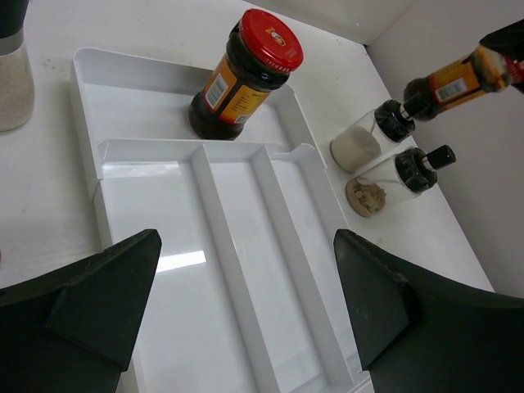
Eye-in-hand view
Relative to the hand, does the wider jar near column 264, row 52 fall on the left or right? Right, no doubt.
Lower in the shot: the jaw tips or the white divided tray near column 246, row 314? In the shot, the white divided tray near column 246, row 314 appears lower than the jaw tips.
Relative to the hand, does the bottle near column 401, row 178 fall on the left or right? Right, no doubt.
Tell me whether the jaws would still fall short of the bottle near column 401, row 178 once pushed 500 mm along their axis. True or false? false
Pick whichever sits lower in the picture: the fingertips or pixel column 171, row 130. In the picture, the fingertips appear lower than pixel column 171, row 130.
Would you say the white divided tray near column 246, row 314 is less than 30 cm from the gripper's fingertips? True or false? true
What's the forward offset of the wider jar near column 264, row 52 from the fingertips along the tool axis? 183 mm forward.
